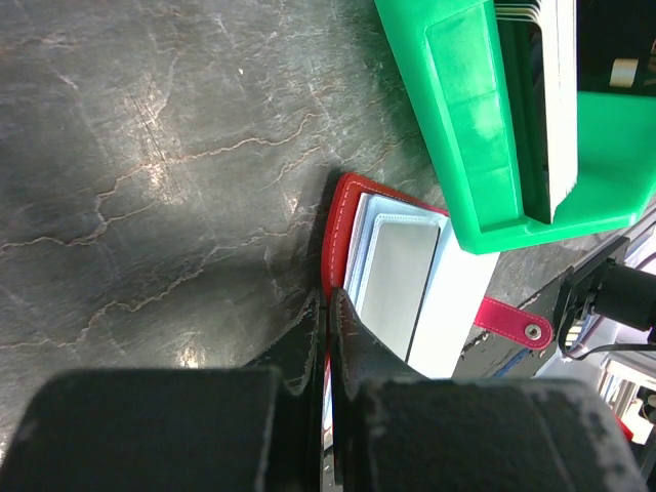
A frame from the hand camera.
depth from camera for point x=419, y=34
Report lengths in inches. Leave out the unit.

4.5

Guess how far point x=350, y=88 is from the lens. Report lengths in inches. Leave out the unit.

5.6

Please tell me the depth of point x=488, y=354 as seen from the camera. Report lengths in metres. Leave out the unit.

0.321

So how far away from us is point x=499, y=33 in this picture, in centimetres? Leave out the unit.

11.9

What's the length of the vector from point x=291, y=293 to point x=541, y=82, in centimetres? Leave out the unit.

11.1

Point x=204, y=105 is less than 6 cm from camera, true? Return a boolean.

False

